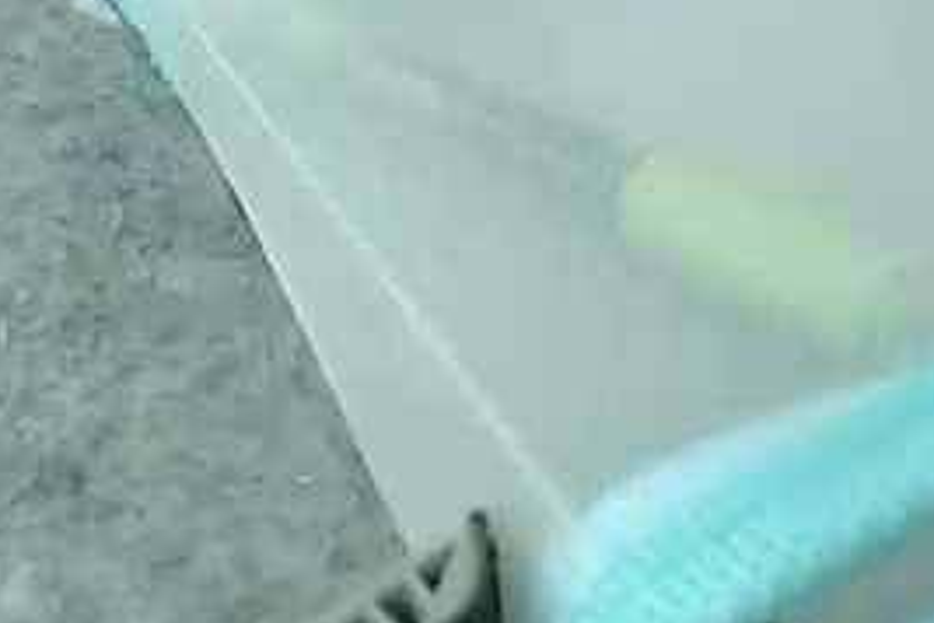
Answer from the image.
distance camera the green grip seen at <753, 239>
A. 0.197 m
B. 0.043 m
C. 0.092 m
A
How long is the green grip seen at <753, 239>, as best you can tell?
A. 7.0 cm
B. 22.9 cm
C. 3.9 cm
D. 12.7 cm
C
